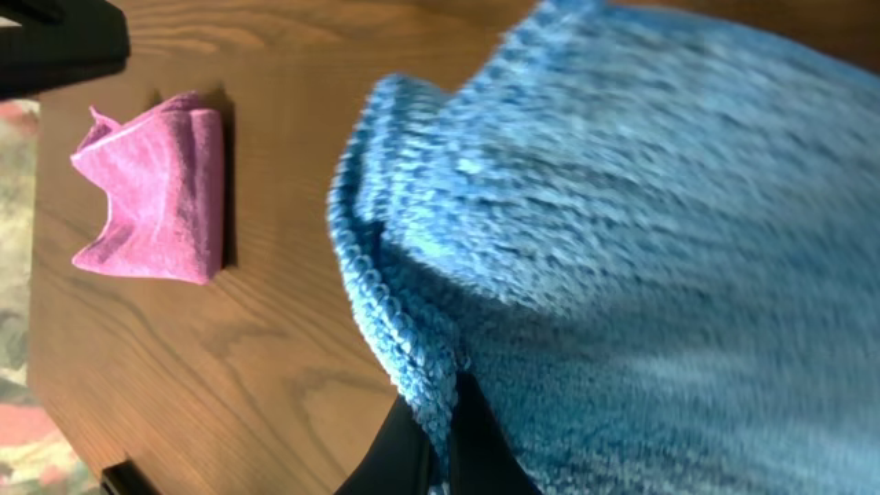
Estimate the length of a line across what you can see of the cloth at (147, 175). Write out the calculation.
True size ≈ 11.5 cm
Endpoints: (147, 112), (147, 277)
Size in pixels = 277 − 112 = 165 px
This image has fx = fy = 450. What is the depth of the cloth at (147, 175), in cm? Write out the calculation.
Depth = focal length × true size / size in pixels = 450 × 11.5 / 165 = 31.4 cm
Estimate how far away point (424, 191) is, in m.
0.224
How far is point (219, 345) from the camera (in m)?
0.332
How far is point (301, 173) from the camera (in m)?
0.273
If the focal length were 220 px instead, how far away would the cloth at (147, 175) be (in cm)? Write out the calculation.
Depth = focal length × true size / size in pixels = 220 × 11.5 / 165 = 15.3 cm
